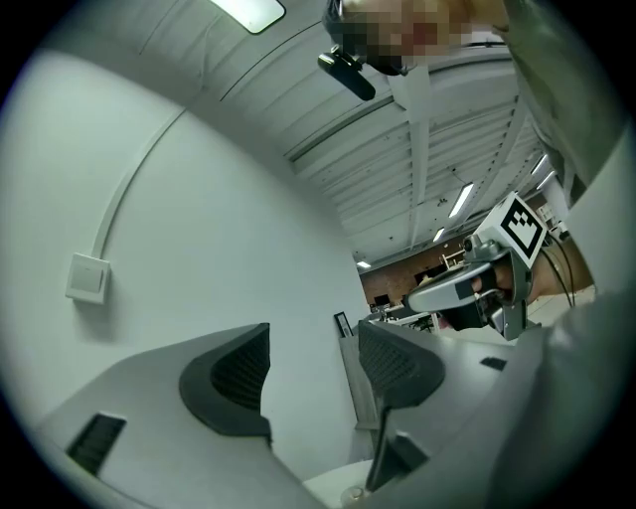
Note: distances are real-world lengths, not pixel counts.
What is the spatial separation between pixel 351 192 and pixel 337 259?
3.824 ft

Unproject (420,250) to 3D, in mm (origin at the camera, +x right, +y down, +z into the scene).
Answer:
(3572, -153, 4623)

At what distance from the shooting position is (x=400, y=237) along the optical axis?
410.2 cm

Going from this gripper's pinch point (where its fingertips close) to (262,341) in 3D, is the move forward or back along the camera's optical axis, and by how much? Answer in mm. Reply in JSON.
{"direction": "back", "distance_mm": 27}

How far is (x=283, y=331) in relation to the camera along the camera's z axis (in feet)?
1.779

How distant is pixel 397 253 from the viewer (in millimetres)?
4917

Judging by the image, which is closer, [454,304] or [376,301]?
[454,304]

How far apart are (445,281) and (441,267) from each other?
19.129 feet

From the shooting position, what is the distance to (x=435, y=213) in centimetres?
317.8

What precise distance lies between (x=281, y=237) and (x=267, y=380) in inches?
24.72

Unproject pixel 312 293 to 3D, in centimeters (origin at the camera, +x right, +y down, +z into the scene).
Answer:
(-2.9, 21.8, 81.5)

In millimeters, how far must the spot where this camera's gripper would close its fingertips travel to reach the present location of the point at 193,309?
397

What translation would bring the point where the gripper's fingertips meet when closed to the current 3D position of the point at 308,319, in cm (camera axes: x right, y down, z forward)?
(-5.3, 26.4, 58.6)

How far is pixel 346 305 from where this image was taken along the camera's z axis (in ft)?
3.785

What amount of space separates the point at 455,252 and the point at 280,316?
20.301ft

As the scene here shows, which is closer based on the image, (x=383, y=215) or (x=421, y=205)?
(x=421, y=205)

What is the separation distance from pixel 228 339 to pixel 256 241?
1.937 ft

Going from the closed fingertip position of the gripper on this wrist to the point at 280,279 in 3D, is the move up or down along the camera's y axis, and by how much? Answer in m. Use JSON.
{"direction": "down", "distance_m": 0.059}

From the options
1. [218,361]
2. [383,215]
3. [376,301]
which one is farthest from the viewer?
[376,301]

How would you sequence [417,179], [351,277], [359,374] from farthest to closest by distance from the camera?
1. [417,179]
2. [351,277]
3. [359,374]

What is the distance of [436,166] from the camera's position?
1733 mm

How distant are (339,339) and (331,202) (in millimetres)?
1761

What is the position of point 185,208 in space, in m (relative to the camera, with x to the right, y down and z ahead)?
(-0.416, -0.145, 0.372)

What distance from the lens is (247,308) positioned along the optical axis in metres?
0.456

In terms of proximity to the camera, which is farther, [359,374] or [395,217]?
[395,217]

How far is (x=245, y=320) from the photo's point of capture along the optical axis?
0.432 m

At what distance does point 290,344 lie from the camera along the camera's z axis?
54.2cm
